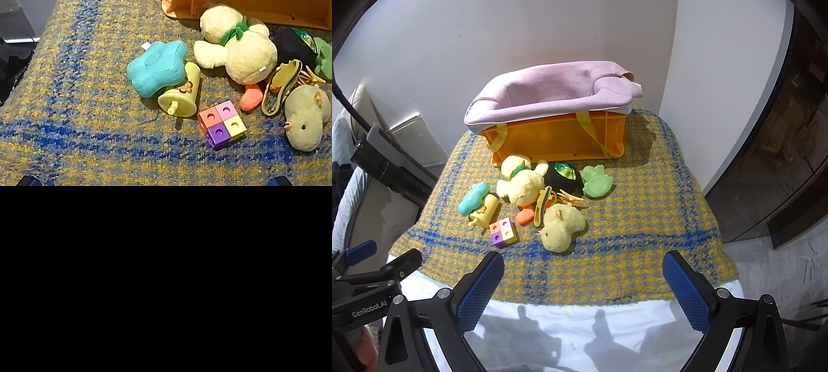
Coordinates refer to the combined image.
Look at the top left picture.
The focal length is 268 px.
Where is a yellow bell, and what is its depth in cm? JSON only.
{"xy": [183, 99], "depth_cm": 27.2}
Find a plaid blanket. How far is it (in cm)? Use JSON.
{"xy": [91, 112], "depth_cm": 31.0}
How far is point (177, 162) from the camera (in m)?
0.279
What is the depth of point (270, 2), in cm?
30.4
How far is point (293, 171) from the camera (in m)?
0.257
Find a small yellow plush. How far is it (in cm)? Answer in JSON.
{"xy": [308, 119], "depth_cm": 24.2}
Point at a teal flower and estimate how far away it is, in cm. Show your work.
Location: (157, 69)
Endpoints: (128, 79), (187, 53)
Size in pixels = √((187 − 128)² + (79 − 53)²) = 64 px
Actual size ≈ 7.1 cm
Depth = focal length × actual size ÷ size in pixels = 268 × 7.1 ÷ 64 = 29.7 cm
